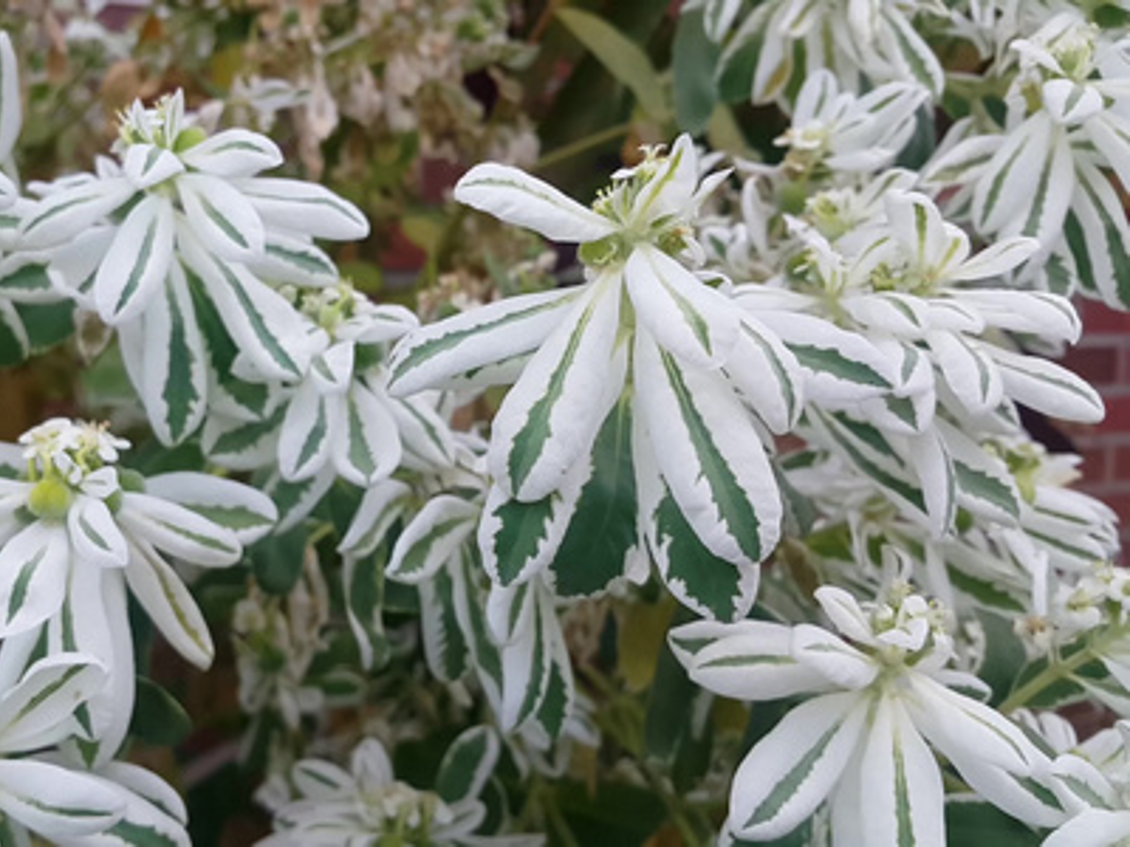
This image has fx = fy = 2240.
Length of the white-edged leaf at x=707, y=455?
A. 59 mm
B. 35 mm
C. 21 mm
A. 59 mm

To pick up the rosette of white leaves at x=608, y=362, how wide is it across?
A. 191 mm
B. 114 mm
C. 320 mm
B. 114 mm

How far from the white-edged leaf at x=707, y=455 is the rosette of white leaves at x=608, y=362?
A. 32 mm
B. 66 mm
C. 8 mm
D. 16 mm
A. 32 mm

